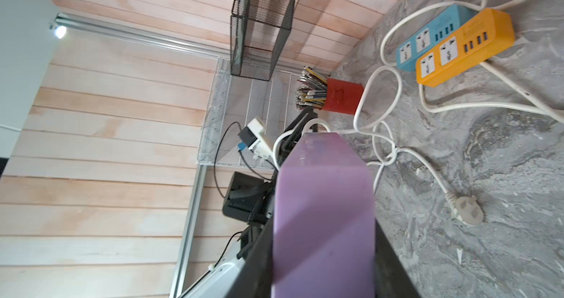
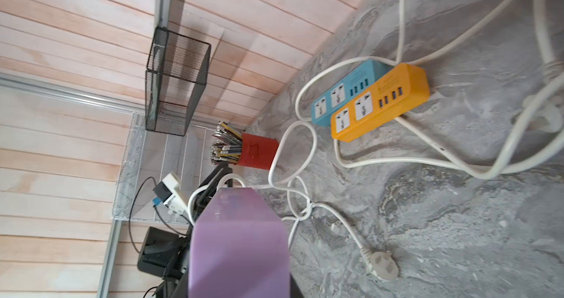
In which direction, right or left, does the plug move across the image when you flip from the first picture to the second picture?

left

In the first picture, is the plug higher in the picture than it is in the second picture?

yes

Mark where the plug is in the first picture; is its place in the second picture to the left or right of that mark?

left

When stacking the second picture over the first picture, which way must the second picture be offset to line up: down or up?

up

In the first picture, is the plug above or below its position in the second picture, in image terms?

above

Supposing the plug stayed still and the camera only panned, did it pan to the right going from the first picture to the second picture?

yes

